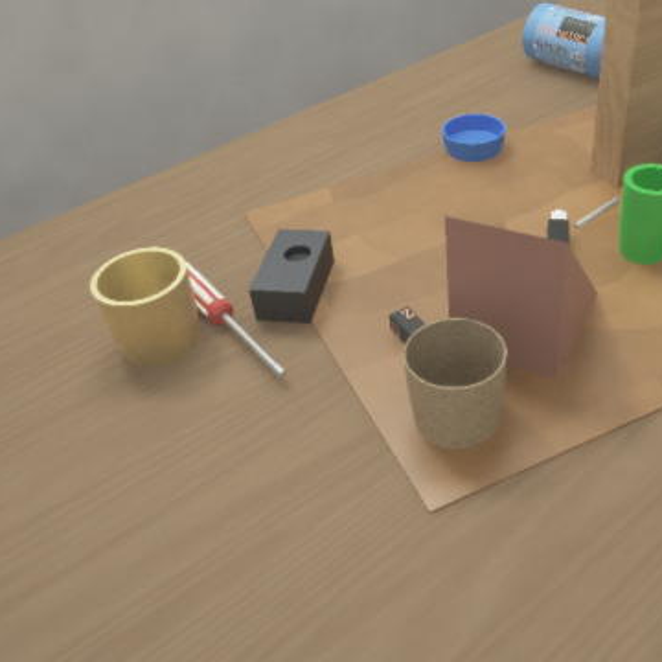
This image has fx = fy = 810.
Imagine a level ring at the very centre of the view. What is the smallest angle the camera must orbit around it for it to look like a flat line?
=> ~41 deg
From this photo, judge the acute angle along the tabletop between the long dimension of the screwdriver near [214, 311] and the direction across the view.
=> ~56 deg
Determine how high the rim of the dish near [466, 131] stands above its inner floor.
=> ~1.5 centimetres
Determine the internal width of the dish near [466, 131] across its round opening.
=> ~5.5 centimetres
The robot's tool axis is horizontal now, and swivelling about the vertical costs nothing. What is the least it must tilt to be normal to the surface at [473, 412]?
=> ~3 deg
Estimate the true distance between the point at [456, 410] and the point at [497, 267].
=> ~9.2 centimetres
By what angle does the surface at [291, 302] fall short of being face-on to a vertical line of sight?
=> ~89 deg
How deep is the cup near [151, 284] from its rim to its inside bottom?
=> ~5.5 centimetres
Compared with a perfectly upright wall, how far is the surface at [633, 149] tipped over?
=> ~0 deg
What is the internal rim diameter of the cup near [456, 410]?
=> ~5.7 centimetres
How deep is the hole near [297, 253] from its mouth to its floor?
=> ~0.8 centimetres
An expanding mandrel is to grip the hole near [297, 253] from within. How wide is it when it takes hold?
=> ~2.1 centimetres
